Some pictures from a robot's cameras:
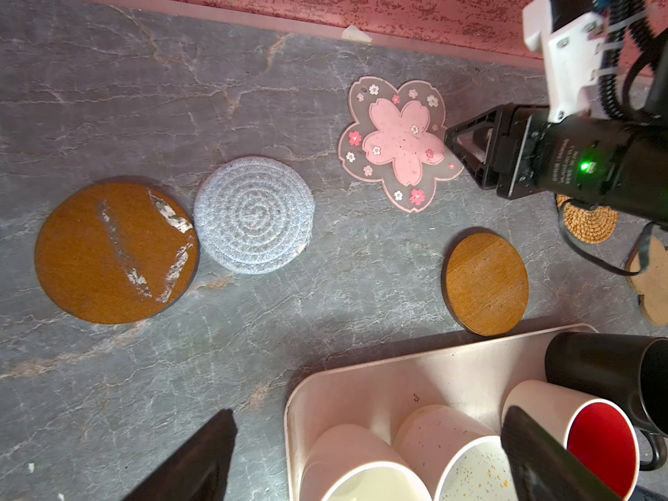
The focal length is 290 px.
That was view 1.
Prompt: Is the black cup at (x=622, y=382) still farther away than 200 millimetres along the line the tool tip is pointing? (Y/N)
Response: N

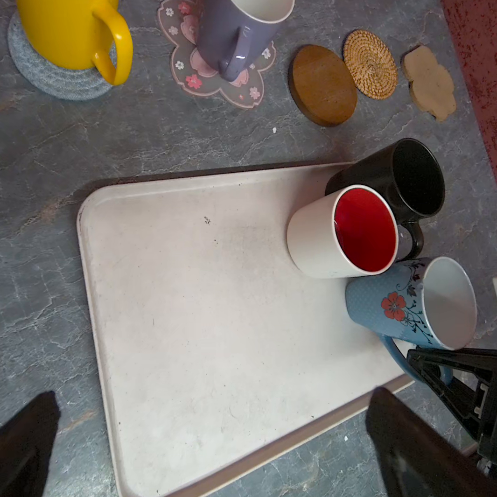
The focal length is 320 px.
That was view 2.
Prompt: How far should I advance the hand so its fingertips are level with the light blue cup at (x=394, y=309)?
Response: about 183 millimetres

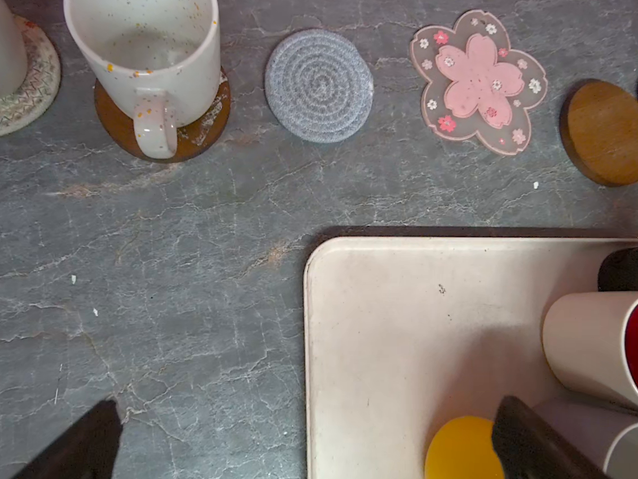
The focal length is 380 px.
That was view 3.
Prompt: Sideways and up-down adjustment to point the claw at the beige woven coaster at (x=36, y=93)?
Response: left: 219 millimetres, then up: 23 millimetres

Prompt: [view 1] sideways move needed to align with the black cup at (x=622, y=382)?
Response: right: 232 millimetres

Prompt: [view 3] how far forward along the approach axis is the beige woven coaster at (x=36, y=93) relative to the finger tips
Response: about 251 millimetres

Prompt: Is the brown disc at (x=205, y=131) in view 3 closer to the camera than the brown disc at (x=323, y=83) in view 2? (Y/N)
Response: Y

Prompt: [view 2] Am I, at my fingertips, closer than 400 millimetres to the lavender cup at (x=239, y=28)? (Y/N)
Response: Y

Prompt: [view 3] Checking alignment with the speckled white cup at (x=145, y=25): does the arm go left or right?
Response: left

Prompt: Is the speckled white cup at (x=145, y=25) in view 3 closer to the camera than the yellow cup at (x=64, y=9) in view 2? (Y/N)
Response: N

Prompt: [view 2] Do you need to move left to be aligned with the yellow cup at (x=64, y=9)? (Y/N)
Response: Y

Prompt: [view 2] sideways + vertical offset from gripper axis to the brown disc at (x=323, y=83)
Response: right: 153 millimetres, then up: 58 millimetres

